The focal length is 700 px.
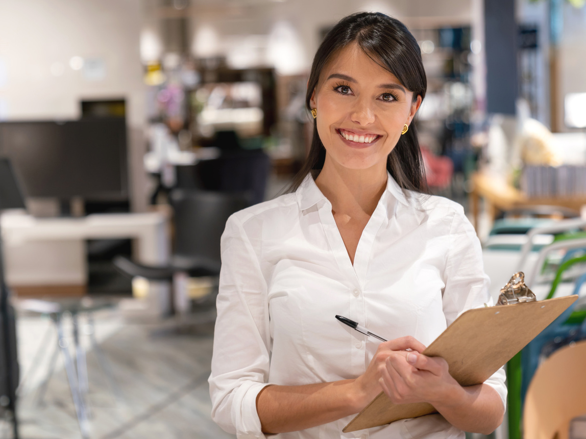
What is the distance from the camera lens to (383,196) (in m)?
1.41

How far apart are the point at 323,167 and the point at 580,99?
4597mm

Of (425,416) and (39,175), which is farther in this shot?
(39,175)

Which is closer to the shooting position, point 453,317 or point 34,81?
point 453,317

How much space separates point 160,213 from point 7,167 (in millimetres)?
2393

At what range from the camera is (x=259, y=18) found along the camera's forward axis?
13737mm

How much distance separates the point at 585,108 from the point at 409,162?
4475mm

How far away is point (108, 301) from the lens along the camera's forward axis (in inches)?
145

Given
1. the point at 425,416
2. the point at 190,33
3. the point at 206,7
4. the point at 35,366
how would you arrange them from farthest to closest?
the point at 190,33 → the point at 206,7 → the point at 35,366 → the point at 425,416

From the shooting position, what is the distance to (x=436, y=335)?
52.7 inches

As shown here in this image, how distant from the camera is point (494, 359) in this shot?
122 cm

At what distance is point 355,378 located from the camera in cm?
130

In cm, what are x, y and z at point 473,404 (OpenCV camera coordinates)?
(31, 32, 124)

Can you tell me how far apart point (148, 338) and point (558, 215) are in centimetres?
301

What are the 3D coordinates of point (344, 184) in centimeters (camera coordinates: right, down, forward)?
(10, -7, 142)

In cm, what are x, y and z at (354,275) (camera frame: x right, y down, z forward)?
(11, 10, 132)

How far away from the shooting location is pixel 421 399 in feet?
3.82

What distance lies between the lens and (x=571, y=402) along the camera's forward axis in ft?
6.21

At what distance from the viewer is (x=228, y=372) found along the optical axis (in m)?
1.29

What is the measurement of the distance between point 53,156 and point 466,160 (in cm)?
657

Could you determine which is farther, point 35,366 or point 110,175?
point 110,175

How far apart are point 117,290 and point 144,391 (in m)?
1.96

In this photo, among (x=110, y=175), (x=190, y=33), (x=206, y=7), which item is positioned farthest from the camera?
(x=190, y=33)
